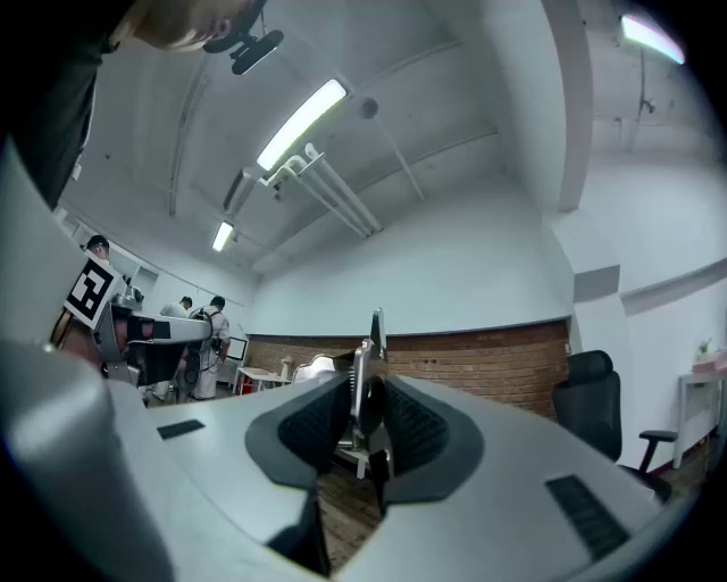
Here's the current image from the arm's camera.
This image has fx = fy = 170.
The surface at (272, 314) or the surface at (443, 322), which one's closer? the surface at (443, 322)
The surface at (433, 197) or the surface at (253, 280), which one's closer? the surface at (433, 197)
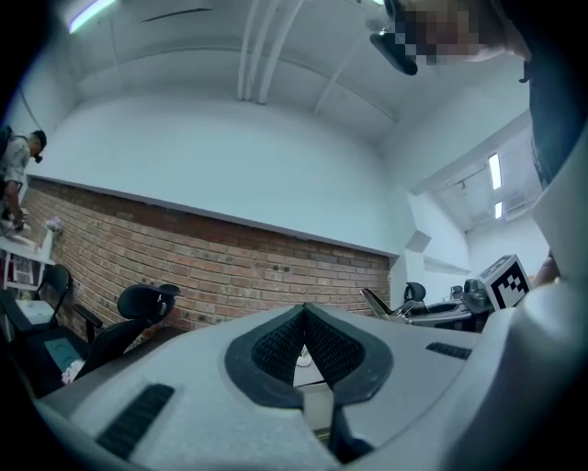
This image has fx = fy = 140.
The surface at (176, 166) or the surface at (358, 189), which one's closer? the surface at (176, 166)
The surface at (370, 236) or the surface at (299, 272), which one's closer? the surface at (299, 272)
